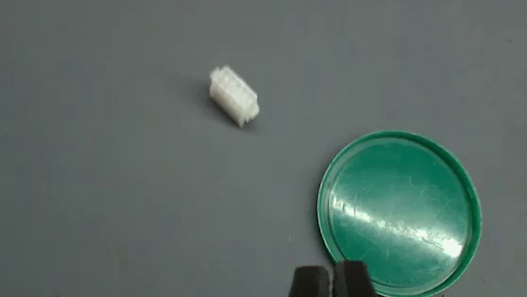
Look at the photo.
If the white terminal were picked up and set down at the green lid, it would have traveled across the image to the right.
Vertical direction in the photo, the green lid to the white terminal: up.
